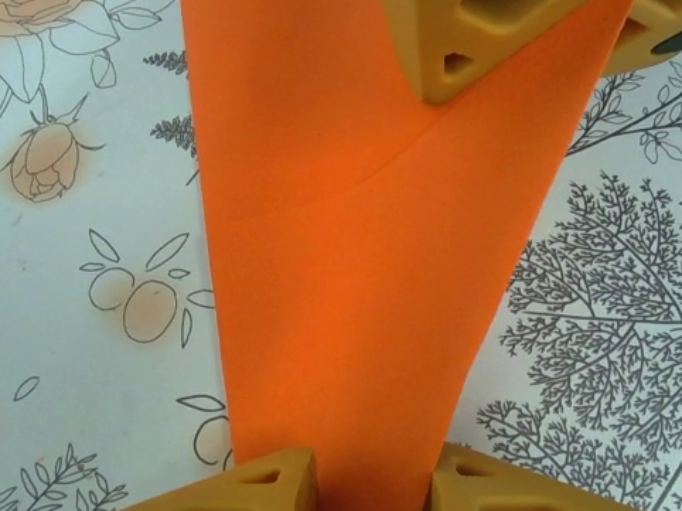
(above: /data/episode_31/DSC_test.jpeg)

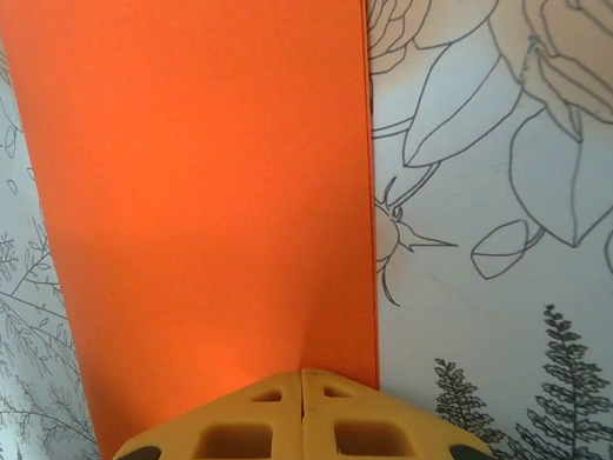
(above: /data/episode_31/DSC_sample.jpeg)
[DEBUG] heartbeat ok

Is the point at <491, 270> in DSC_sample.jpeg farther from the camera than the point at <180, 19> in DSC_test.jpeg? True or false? False
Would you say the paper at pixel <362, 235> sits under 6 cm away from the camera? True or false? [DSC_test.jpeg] False
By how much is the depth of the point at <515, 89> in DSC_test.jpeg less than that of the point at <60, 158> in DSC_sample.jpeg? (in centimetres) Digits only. 3.9
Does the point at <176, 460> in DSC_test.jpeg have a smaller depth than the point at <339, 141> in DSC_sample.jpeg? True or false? False
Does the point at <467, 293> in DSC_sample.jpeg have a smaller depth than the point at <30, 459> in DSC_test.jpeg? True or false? True
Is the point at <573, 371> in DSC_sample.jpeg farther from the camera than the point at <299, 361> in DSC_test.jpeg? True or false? False
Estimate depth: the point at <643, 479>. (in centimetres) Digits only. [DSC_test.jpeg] 9.6
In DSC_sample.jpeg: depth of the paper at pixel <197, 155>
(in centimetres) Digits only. 9.3
